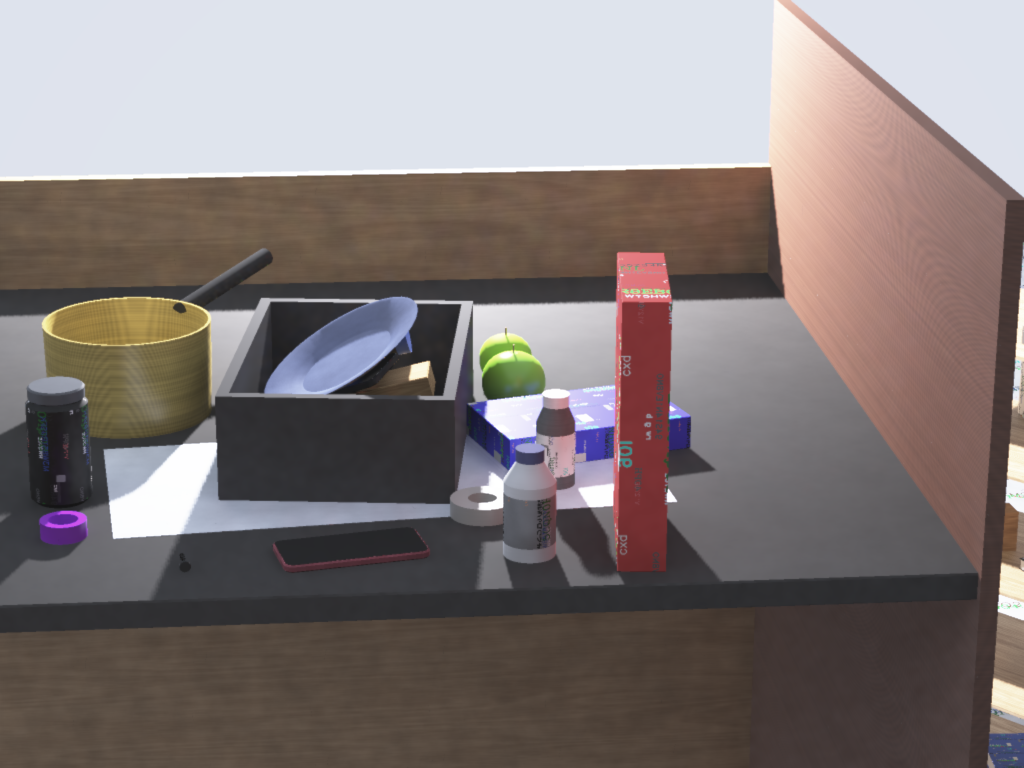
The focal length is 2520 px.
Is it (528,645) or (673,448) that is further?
(528,645)

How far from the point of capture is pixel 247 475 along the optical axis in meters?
2.756

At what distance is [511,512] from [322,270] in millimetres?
1078

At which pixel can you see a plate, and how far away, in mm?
(344, 348), 2897 mm

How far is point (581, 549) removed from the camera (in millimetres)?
2634

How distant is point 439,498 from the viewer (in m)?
2.755

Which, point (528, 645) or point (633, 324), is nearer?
point (633, 324)

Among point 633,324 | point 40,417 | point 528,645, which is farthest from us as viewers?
point 528,645

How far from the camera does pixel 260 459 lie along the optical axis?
274.9 cm

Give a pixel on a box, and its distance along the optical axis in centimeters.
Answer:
[642,411], 252.2 centimeters

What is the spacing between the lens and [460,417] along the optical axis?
9.313ft

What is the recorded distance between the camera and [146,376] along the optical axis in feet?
9.643

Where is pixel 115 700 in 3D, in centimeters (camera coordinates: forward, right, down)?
(376.6, -59.2, 47.3)

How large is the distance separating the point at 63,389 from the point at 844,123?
104.2 centimetres

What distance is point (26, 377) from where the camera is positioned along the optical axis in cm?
317.6

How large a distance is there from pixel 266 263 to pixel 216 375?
0.512ft

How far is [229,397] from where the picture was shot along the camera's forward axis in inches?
107.41

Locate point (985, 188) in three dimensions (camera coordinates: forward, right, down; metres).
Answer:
(2.514, 0.472, -0.195)

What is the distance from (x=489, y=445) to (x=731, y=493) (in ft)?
0.972
